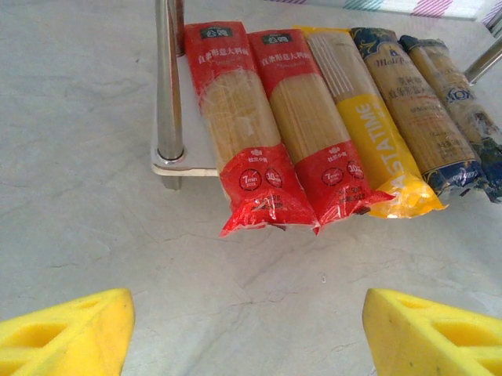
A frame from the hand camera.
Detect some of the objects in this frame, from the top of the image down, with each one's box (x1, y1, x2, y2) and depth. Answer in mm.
- white metal shelf rack: [151, 0, 502, 190]; 302 mm
- red pasta package: [185, 21, 318, 236]; 267 mm
- yellow pasta package: [298, 27, 445, 218]; 312 mm
- blue pasta package: [351, 27, 486, 197]; 342 mm
- red pasta package: [248, 30, 393, 226]; 314 mm
- blue pasta package: [400, 35, 502, 203]; 437 mm

